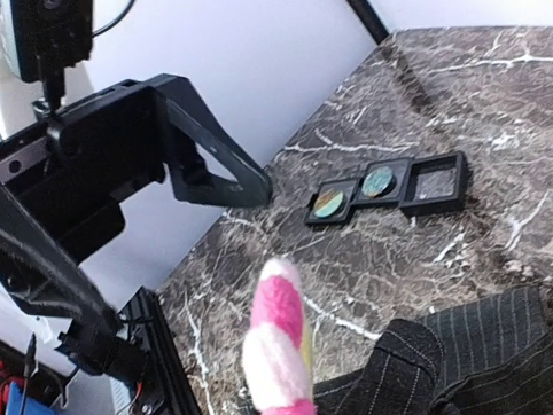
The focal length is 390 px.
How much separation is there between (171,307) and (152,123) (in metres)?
0.48

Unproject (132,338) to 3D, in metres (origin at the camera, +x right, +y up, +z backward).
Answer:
(-0.240, -0.215, -0.597)

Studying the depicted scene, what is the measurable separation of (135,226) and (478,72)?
616 mm

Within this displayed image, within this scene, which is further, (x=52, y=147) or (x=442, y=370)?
(x=442, y=370)

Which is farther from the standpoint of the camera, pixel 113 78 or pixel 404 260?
pixel 113 78

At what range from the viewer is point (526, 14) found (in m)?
0.45

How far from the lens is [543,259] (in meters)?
0.27

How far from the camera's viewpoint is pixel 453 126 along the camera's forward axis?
44.8cm

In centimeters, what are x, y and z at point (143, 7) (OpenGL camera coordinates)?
(-22.3, 33.4, -57.4)

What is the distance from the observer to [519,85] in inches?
16.19

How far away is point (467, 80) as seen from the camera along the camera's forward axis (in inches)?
18.99

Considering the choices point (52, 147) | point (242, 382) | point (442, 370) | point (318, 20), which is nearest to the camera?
point (52, 147)

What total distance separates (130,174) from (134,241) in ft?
1.75

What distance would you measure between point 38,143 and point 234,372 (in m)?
0.36

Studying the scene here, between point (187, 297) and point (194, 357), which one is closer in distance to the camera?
point (194, 357)

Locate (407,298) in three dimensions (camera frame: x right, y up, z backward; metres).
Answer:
(0.122, -0.085, -0.346)

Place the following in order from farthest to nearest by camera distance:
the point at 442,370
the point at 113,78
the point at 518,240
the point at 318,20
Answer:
the point at 318,20
the point at 113,78
the point at 518,240
the point at 442,370

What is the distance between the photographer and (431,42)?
60.9 centimetres

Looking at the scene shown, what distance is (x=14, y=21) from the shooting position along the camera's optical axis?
113 mm

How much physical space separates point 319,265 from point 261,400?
15.16 inches

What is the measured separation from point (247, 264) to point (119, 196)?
1.221 feet

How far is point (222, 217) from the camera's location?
2.285ft

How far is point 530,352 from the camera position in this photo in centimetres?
17.6
